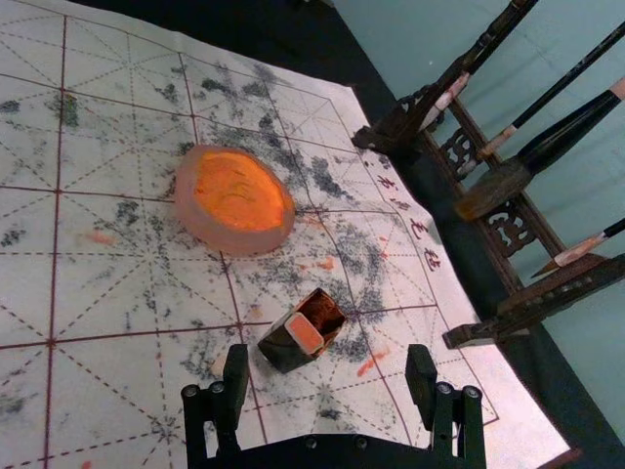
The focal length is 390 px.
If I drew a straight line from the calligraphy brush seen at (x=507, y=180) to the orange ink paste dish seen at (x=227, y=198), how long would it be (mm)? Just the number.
229

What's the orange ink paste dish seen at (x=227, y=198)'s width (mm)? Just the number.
91

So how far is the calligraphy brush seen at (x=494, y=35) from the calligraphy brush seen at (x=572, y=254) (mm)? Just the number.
226

